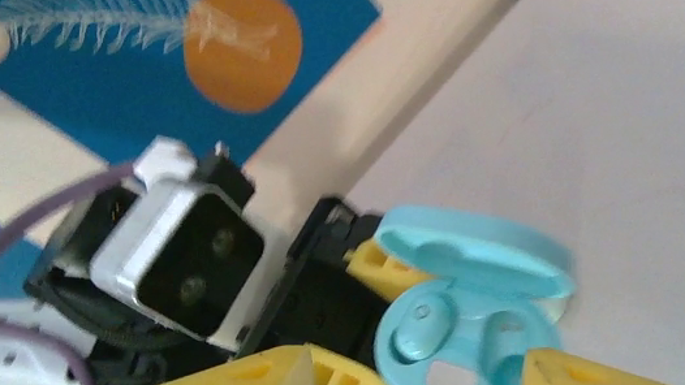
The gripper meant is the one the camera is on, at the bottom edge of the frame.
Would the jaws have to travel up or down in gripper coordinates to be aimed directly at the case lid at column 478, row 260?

Move the gripper down.

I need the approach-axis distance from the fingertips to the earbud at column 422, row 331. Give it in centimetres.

I'd say 5.1 cm.

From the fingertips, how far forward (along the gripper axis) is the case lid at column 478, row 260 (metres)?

About 0.066 m, forward only.

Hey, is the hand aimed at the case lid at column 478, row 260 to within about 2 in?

Yes

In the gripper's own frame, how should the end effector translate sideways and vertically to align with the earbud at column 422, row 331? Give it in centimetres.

Shift 0.2 cm right and 3.7 cm down.

